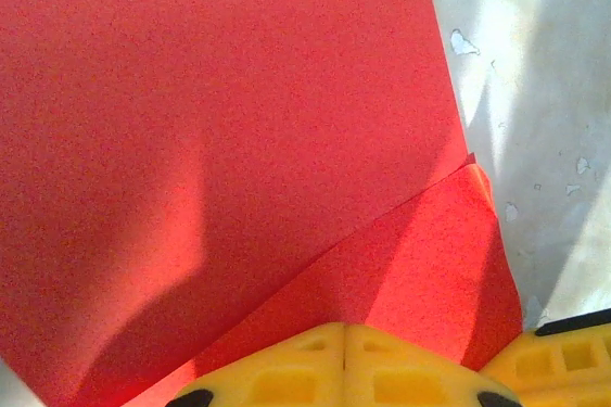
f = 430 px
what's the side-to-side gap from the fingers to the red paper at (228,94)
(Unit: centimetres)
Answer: 2.0 cm to the left
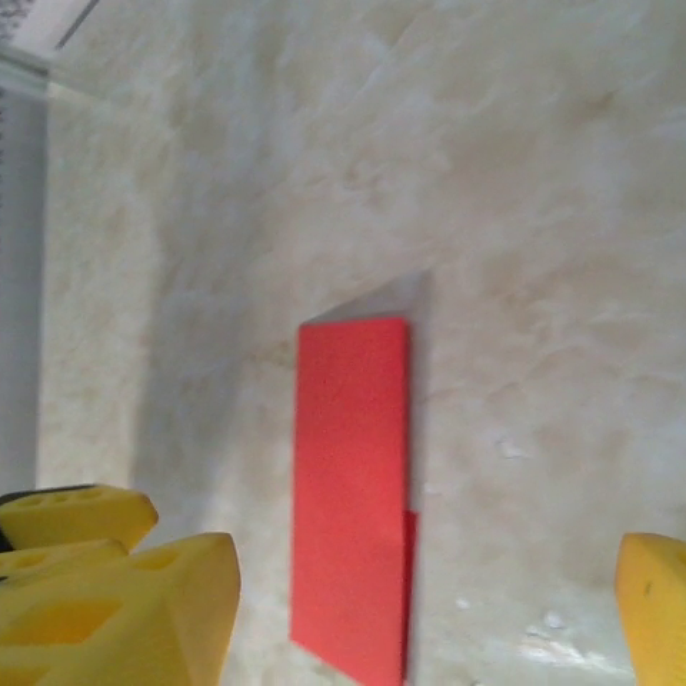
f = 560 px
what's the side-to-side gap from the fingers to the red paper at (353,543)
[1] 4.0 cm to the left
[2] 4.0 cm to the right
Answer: 1
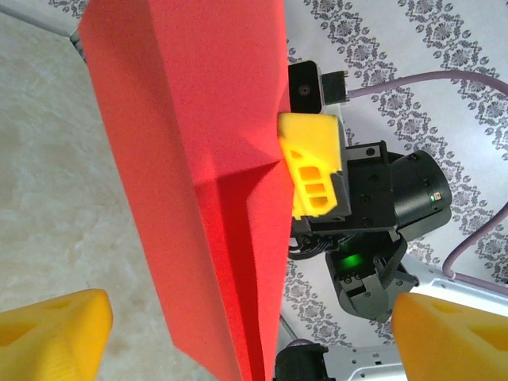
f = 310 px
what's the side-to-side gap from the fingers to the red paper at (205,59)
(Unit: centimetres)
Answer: 1.5 cm to the left
